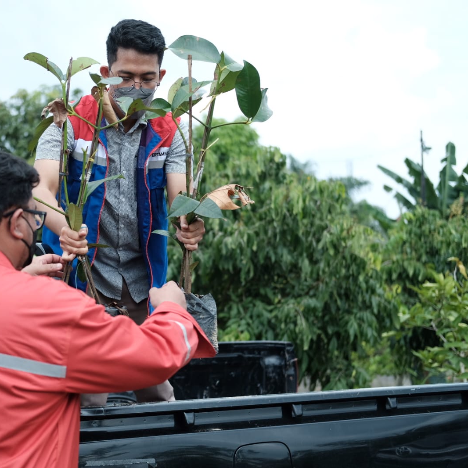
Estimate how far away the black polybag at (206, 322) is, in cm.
200.2
